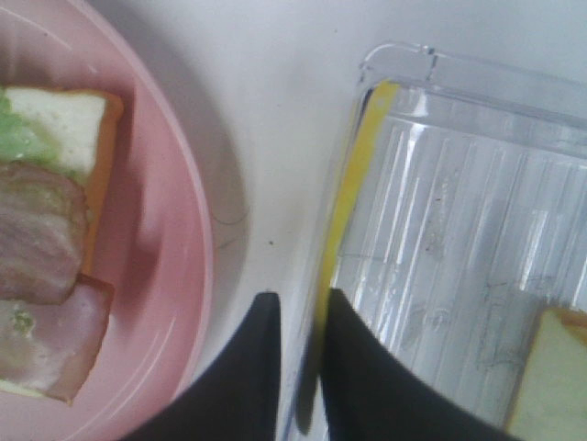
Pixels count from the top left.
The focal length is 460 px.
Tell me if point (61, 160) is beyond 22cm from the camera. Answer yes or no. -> no
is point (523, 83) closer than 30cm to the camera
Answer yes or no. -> yes
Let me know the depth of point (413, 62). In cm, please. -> 18.3cm
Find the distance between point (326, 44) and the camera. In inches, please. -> 7.1in
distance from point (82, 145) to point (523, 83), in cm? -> 17.0cm
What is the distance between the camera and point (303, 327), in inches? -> 7.7in
